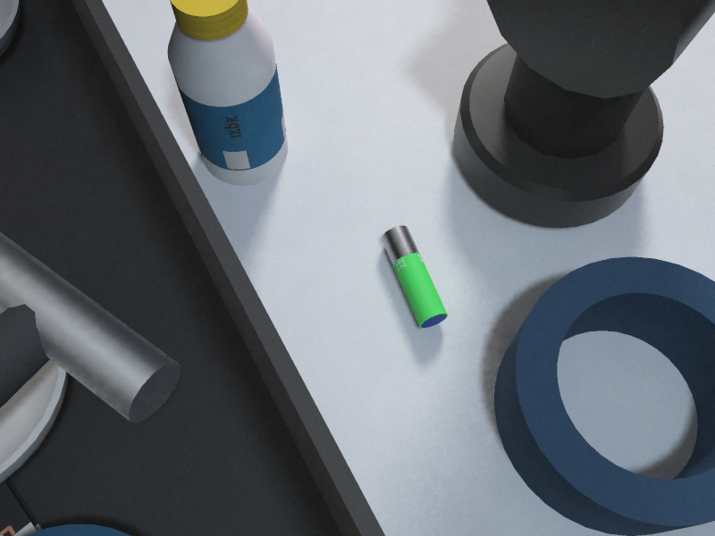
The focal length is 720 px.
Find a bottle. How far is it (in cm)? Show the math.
Pixel: (229, 88)
Endpoints: (182, 96), (278, 82)
Apparent span = √((278 - 182)² + (96 - 82)²) = 97 px
True span ≈ 4.3 cm
Distance = focal length × true span / apparent span = 720 × 4.3 / 97 = 31.9 cm
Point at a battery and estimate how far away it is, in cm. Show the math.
Pixel: (414, 277)
Endpoints: (391, 228), (435, 325)
Apparent span = √((435 - 391)² + (325 - 228)²) = 107 px
True span ≈ 5.2 cm
Distance = focal length × true span / apparent span = 720 × 5.2 / 107 = 35.0 cm
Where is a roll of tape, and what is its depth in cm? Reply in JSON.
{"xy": [543, 423], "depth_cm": 28.1}
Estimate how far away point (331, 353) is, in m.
0.343
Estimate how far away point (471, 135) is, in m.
0.354
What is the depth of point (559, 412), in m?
0.283
